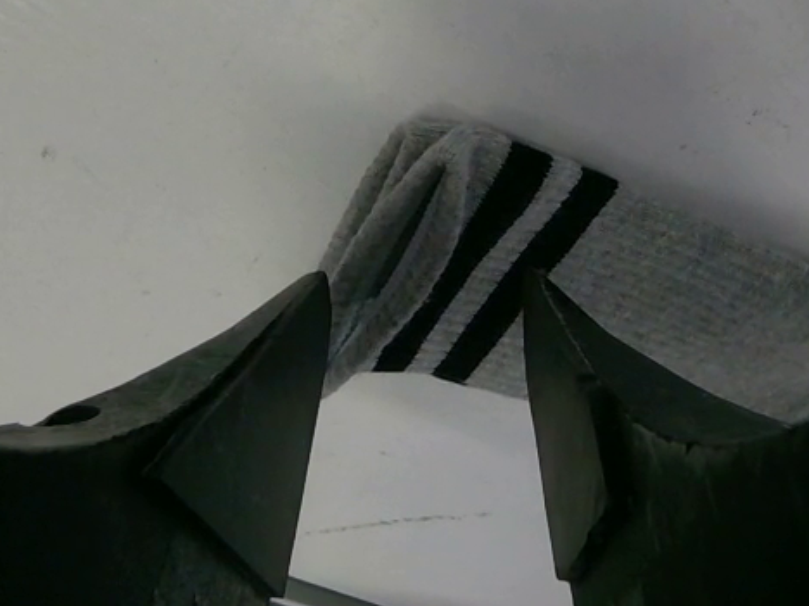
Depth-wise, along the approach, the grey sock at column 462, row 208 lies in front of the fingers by 1.7 centimetres.
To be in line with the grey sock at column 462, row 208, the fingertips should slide 0.9 centimetres to the right.
